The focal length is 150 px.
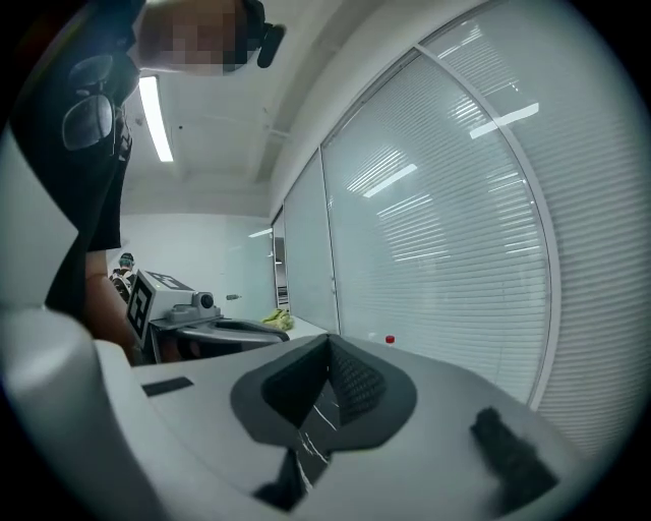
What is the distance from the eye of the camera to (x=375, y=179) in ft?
2.623

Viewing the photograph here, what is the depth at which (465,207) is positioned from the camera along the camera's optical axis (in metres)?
0.437

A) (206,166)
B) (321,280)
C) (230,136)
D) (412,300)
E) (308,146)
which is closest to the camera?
(412,300)

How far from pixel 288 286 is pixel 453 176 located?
77.95 inches

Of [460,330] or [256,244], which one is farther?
[256,244]

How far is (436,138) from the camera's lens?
48.1 cm

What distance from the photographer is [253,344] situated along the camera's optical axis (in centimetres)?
10.3

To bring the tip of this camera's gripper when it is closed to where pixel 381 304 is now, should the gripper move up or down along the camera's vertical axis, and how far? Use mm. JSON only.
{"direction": "down", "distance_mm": 195}

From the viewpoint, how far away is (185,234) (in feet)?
7.081

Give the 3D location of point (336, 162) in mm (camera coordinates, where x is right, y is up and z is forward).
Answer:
(64, 771, 1113)

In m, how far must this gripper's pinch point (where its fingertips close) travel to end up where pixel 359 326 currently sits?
0.909

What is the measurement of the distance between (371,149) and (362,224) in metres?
0.480

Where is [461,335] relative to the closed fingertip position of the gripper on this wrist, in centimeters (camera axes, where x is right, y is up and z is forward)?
(51.1, -23.9, 32.9)

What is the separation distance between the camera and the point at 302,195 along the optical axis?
5.369ft

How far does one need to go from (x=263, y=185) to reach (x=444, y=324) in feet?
12.579

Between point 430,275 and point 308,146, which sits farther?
point 308,146

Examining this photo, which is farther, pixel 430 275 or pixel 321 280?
pixel 321 280

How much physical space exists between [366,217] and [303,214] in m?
0.905

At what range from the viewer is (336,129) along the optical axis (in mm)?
1104

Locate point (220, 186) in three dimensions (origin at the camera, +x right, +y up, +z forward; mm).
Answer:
(-2249, 1492, 2641)

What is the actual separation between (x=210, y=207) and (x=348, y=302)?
123.30 inches

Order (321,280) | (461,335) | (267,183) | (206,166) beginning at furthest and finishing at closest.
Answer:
(267,183)
(206,166)
(321,280)
(461,335)

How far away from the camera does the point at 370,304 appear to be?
835 millimetres

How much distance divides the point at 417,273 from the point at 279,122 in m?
2.914

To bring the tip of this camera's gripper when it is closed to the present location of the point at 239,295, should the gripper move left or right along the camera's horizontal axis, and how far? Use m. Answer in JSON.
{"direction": "left", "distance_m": 1.569}

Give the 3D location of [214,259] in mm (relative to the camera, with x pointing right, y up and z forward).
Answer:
(-2030, -30, 2366)

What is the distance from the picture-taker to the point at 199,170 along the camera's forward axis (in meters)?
2.370
